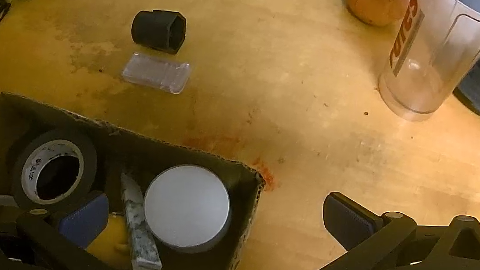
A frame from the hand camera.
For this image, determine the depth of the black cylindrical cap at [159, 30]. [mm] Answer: 325mm
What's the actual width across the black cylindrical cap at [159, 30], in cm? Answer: 4.2cm
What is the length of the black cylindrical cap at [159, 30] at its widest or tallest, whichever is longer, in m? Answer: 0.059m
